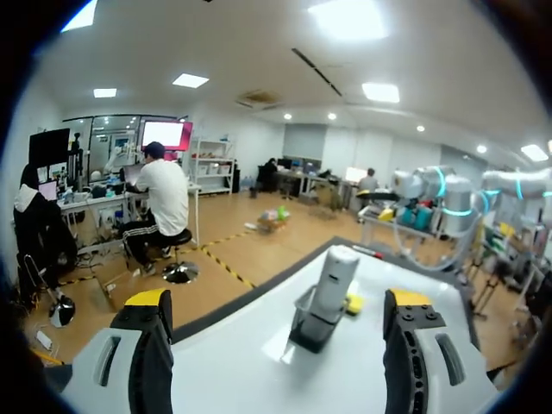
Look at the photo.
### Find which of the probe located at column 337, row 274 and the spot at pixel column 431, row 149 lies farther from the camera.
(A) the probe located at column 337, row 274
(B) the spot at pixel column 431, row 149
(B)

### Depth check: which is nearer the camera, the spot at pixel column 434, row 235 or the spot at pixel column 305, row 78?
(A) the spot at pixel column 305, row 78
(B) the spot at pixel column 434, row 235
(B)

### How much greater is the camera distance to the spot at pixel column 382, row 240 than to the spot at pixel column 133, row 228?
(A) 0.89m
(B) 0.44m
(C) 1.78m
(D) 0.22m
(C)

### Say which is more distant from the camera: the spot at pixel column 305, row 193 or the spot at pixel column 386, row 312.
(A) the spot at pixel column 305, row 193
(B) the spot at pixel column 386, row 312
(A)

